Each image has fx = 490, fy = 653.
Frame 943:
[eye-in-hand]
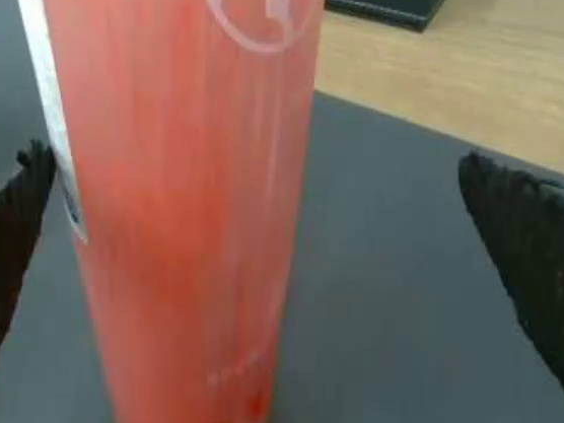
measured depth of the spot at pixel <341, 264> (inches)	8.3
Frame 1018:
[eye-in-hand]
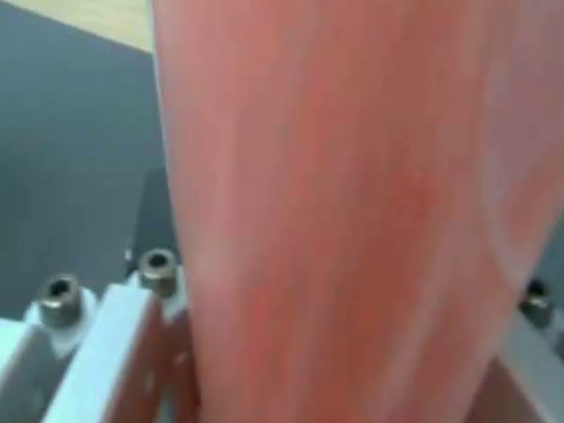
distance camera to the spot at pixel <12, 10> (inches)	15.3
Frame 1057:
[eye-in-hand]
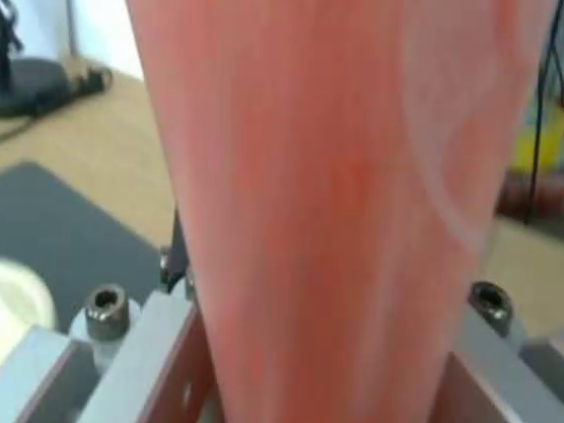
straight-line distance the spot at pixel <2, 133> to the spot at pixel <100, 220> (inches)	9.1
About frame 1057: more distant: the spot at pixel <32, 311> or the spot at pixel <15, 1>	spot at pixel <15, 1>
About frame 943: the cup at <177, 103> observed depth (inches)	3.4
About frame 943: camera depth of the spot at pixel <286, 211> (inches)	4.7
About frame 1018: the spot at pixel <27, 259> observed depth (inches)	7.6
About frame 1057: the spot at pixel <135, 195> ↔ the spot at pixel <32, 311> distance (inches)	9.3
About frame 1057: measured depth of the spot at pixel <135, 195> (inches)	20.3
